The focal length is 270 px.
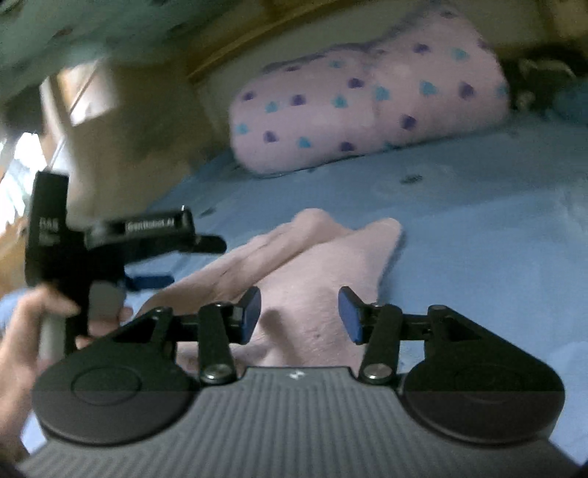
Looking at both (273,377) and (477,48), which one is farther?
(477,48)

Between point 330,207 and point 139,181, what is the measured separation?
0.971 metres

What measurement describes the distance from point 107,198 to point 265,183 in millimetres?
685

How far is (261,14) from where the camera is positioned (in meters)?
1.048

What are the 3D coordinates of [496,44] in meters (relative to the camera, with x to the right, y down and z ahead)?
(0.883, -0.808, 0.758)

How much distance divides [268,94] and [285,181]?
0.279 meters

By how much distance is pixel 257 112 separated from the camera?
786mm

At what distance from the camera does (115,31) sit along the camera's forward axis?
750 mm

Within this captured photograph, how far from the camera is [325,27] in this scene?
1.044 m

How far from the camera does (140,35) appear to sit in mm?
893

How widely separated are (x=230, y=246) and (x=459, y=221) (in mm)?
405

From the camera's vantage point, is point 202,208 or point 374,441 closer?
point 374,441

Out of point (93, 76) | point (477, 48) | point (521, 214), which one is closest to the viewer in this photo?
point (521, 214)

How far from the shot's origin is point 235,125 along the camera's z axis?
0.831 m

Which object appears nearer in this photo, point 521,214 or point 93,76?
point 521,214

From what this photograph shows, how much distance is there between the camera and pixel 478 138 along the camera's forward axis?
573mm

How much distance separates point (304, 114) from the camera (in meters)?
0.723

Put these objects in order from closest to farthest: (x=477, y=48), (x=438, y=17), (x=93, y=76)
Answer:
(x=477, y=48) < (x=438, y=17) < (x=93, y=76)

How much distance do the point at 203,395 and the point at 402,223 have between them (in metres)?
0.363

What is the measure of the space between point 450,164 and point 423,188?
0.418 ft

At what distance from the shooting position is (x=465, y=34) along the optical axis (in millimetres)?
479

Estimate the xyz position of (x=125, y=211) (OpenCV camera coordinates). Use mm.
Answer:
(-743, -63, 1011)

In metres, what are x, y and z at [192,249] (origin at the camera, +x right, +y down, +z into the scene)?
(-0.087, 0.019, 0.214)
